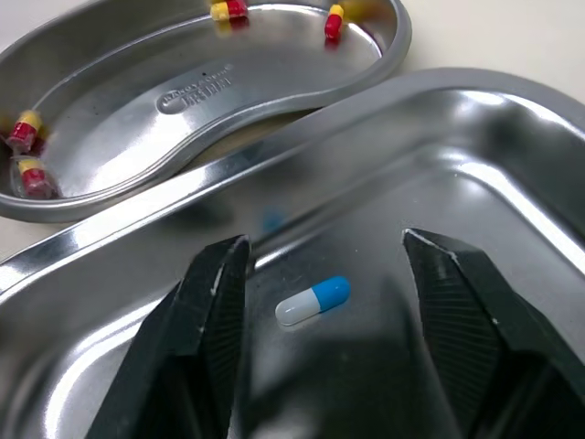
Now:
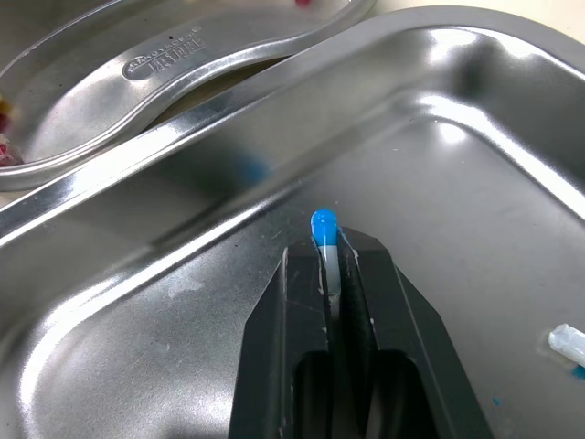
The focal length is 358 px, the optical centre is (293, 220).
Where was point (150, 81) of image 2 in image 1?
[182, 116]
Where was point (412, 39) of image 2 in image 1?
[438, 98]
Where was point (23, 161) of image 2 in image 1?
[60, 189]
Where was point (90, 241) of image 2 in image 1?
[120, 276]
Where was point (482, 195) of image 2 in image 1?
[499, 254]
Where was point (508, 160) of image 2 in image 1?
[526, 221]
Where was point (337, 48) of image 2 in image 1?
[366, 103]
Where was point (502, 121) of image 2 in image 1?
[522, 182]
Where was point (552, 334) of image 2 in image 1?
out of view
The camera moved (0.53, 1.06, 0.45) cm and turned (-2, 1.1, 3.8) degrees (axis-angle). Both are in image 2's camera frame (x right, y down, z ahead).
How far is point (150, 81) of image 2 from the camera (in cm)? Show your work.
In image 1: (182, 116)
Lens distortion: small
With the camera's turn undone = (182, 116) rotated by (2, -1.1, -3.8) degrees = (166, 110)
Disparity in y = 110 - 81 = 29 px
Pixels from centre = 110 - 220 = -110 px
Depth = (focal length × move down - pixels from centre × move ahead) / disparity = (358 × 1.06 - (-110) × 0.45) / 29 = (379.48 - (-49.5)) / 29 = 428.98 / 29 = 14.8 cm
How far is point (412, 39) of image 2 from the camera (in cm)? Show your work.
In image 1: (438, 98)
Lens distortion: small
With the camera's turn undone = (438, 98) rotated by (2, -1.1, -3.8) degrees = (423, 76)
Disparity in y = 76 - 39 = 37 px
Pixels from centre = 76 - 220 = -144 px
Depth = (focal length × move down - pixels from centre × move ahead) / disparity = (358 × 1.06 - (-144) × 0.45) / 37 = (379.48 - (-64.8)) / 37 = 444.28 / 37 = 12.0 cm
